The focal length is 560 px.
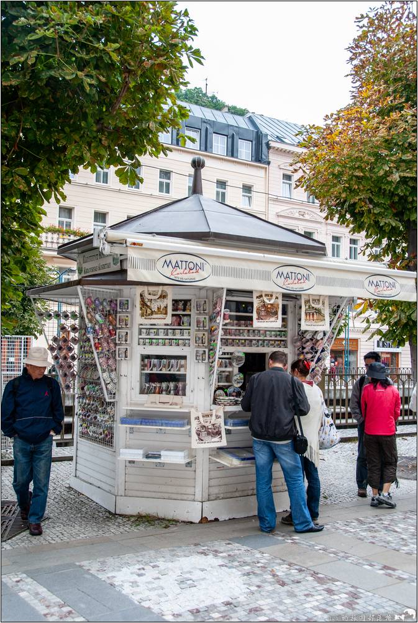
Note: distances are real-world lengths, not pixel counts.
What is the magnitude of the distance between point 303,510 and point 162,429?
5.86 ft

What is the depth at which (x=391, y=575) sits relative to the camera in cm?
483

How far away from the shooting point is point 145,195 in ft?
99.3

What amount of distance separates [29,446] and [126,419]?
1073 mm

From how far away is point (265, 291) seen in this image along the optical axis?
6.38 metres

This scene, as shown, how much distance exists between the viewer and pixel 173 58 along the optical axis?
229 inches

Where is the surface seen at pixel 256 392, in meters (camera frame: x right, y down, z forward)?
(0.52, 0.87, 6.05)

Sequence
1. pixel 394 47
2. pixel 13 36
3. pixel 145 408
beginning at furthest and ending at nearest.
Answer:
pixel 394 47 > pixel 145 408 > pixel 13 36

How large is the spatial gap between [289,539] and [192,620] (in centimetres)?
205

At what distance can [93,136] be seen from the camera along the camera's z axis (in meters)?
5.74

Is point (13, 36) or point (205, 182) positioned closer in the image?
point (13, 36)

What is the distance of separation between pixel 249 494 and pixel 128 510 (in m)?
1.43

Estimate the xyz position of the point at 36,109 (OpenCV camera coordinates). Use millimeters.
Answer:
(-1731, -2034, 5648)

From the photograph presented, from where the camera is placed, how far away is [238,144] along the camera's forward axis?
109ft

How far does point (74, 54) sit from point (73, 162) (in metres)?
1.11

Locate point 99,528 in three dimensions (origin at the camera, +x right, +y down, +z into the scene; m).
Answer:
(-1.18, 2.35, 6.05)

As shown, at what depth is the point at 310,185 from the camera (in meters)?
10.3

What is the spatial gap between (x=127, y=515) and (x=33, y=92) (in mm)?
4656

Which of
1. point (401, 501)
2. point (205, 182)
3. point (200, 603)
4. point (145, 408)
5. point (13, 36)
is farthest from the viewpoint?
point (205, 182)

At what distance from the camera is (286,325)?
24.0 ft

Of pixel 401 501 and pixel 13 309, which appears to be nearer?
pixel 401 501

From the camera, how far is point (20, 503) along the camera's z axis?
20.8 feet

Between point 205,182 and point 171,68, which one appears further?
point 205,182
